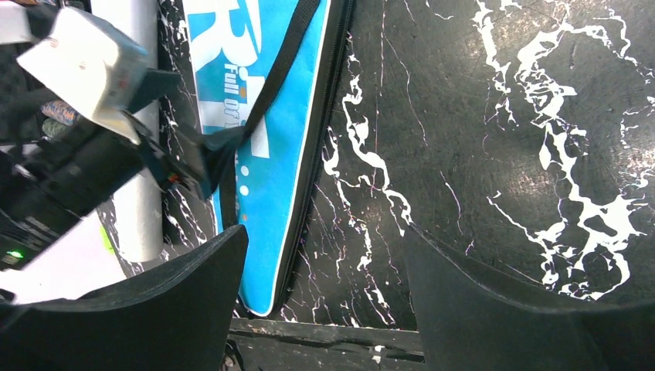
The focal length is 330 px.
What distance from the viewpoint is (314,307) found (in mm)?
401

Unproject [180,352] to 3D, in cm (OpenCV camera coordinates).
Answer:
(-3.7, 4.1, 8.3)

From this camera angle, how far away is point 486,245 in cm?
25.8

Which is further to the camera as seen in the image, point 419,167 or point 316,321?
point 316,321

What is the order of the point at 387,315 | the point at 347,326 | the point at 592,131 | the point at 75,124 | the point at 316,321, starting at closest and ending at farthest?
1. the point at 592,131
2. the point at 75,124
3. the point at 387,315
4. the point at 347,326
5. the point at 316,321

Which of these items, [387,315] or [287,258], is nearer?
[387,315]

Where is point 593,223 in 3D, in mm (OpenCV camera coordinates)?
(172, 22, 213)

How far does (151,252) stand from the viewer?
21.88 inches

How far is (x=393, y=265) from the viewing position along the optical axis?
0.32 meters

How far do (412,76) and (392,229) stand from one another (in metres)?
0.13

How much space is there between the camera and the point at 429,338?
0.11 m

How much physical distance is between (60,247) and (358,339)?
713 millimetres

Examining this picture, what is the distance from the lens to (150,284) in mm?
82

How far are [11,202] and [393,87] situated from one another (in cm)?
27.8

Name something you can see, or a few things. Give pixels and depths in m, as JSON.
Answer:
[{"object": "long white tube", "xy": [142, 224], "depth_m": 0.523}]

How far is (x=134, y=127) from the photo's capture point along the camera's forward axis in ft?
0.73

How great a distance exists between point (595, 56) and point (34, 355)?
0.26 meters

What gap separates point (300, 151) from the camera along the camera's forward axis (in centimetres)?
32.2
